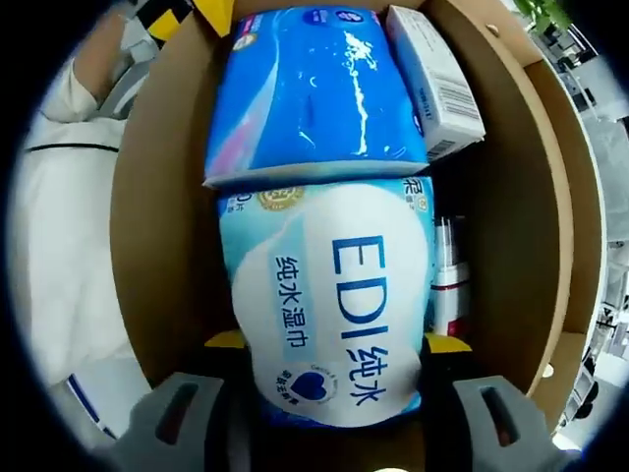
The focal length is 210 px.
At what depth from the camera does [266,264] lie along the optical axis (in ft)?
0.213

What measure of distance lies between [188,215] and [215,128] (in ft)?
0.137

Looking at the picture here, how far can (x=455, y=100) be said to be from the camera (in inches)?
2.57

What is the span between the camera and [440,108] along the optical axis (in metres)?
0.065

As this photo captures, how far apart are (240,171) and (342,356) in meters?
0.077

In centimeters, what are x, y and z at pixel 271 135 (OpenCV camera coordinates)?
(-2.2, -3.9, 6.7)

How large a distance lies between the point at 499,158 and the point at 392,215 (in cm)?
6.7

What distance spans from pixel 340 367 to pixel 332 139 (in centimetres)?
8.4

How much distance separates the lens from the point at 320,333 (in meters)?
0.065

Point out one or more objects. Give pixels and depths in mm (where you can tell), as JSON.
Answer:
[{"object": "small white carton", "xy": [433, 79], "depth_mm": 65}, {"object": "blue tissue pack", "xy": [314, 88], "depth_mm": 68}, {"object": "red band", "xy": [450, 286]}, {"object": "box wall", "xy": [157, 197], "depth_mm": 57}]

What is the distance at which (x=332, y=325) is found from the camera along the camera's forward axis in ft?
0.214

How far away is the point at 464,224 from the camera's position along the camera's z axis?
10.2 cm

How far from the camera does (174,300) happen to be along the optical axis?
0.064 metres

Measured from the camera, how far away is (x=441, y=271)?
0.103m

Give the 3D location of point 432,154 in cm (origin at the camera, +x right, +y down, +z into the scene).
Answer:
(5.5, -4.6, 9.6)
